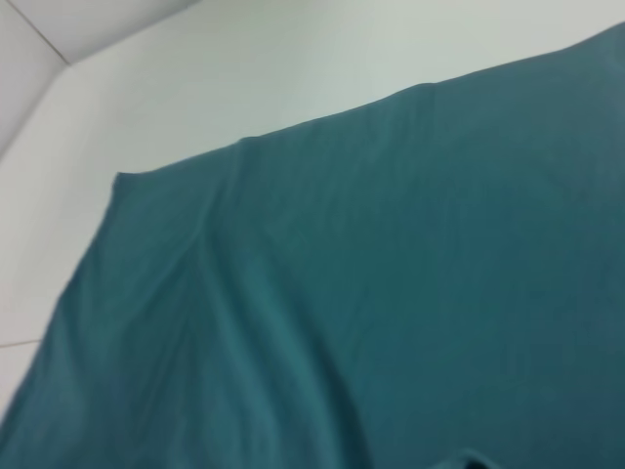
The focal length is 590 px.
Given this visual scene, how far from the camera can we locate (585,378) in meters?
0.29

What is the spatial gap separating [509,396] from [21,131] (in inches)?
39.06

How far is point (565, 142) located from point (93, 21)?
90.7cm

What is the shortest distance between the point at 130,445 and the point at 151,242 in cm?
21.6

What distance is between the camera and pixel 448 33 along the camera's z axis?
54.4cm

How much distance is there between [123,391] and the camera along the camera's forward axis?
0.47 meters

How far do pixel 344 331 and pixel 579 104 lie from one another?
22.3 centimetres

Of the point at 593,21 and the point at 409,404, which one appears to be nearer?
the point at 409,404

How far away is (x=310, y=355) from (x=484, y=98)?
0.784 ft

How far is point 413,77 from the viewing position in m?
0.53

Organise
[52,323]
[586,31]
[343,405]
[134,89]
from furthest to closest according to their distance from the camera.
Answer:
[134,89] → [52,323] → [586,31] → [343,405]

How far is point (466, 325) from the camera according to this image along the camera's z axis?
34.8 centimetres

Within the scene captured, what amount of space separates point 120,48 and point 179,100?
347 mm

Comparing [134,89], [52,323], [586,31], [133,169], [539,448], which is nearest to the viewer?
[539,448]

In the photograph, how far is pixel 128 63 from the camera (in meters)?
0.97

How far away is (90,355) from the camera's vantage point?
1.732 ft

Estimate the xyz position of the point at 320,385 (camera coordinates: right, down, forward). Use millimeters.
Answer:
(2, 94, 375)

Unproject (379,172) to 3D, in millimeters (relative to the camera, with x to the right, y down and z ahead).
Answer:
(50, -52, 474)

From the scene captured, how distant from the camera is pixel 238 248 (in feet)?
1.67

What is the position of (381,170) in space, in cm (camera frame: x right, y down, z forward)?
(5.1, -5.4, 47.4)

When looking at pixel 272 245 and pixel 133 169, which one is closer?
pixel 272 245

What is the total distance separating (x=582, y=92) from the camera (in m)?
0.41

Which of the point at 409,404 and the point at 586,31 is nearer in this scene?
the point at 409,404
